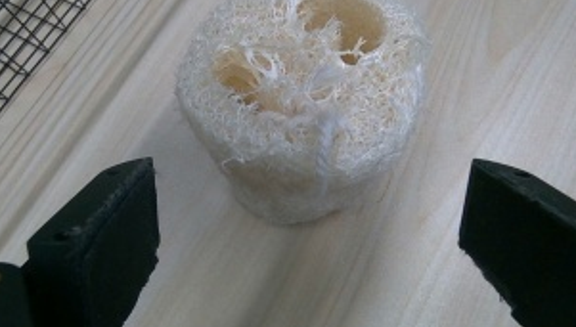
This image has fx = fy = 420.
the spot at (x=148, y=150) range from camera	173 millimeters
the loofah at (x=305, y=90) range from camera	95 millimeters
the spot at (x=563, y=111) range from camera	183 millimeters
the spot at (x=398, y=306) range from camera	160 millimeters
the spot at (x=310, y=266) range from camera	163 millimeters
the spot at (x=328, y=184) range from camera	91 millimeters
